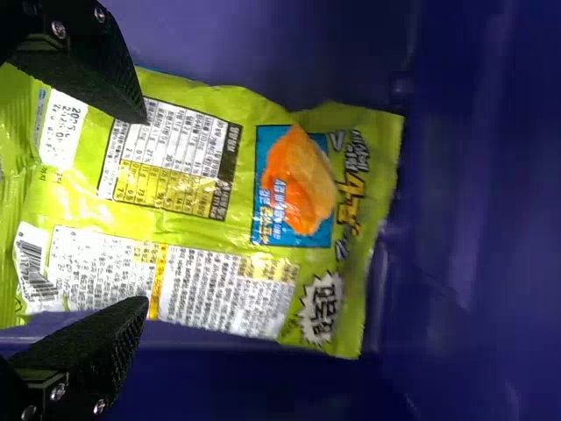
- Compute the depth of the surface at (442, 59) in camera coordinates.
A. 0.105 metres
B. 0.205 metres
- B. 0.205 metres
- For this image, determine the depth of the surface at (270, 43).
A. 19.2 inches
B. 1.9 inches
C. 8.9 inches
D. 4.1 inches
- C. 8.9 inches
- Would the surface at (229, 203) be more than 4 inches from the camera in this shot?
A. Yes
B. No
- A. Yes
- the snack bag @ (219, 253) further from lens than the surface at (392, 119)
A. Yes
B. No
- B. No
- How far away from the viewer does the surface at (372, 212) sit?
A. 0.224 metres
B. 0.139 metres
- A. 0.224 metres
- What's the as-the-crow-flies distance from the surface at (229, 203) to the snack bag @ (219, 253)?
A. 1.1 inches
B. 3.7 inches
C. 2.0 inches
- A. 1.1 inches
